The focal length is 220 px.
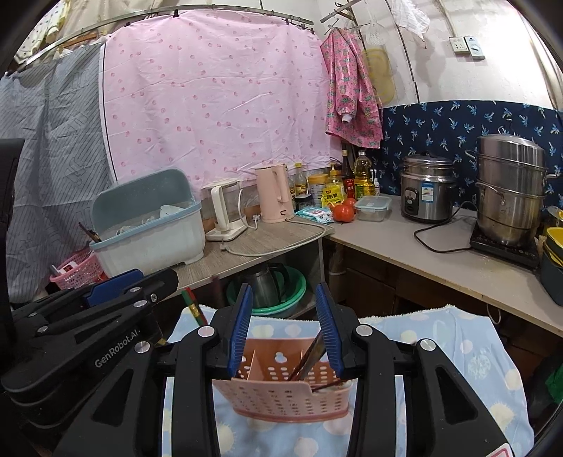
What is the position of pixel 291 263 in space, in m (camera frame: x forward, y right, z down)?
(1.012, 0.038, 0.125)

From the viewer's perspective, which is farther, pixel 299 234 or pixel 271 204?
pixel 271 204

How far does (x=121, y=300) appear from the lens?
0.081m

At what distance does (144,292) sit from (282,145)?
105.1cm

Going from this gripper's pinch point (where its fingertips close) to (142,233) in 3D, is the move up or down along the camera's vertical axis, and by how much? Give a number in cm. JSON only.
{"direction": "up", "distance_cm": 4.4}

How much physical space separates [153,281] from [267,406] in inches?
9.14

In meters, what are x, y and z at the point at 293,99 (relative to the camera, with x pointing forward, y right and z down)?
(0.990, 0.052, -0.725)

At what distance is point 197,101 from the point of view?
73.2 centimetres

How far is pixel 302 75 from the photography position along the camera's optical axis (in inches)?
38.20

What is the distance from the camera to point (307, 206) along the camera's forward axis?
1.045 metres

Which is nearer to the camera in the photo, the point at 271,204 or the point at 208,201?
the point at 208,201

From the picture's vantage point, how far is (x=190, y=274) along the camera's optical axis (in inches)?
24.03

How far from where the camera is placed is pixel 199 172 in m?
0.823

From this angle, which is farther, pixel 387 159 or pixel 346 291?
pixel 387 159

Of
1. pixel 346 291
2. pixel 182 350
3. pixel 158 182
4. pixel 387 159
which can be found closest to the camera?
pixel 182 350

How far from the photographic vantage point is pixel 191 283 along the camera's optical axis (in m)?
0.562

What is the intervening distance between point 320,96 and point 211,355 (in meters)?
1.312

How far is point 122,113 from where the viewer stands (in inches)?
22.95

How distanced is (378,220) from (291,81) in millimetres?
841

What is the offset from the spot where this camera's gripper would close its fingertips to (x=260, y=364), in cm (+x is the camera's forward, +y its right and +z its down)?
(13.8, -3.3, 14.2)

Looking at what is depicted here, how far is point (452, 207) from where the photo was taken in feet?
2.287

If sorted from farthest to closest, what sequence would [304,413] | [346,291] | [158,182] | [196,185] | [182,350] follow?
[346,291] → [196,185] → [158,182] → [304,413] → [182,350]

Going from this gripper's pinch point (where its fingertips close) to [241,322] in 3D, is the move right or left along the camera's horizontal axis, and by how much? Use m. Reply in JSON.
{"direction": "left", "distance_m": 0.020}

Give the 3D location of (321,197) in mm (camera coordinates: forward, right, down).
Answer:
(1037, 183, -192)

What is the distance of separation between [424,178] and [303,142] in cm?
67.1

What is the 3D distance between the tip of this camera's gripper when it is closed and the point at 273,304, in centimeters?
78.3

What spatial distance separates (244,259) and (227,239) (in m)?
0.178
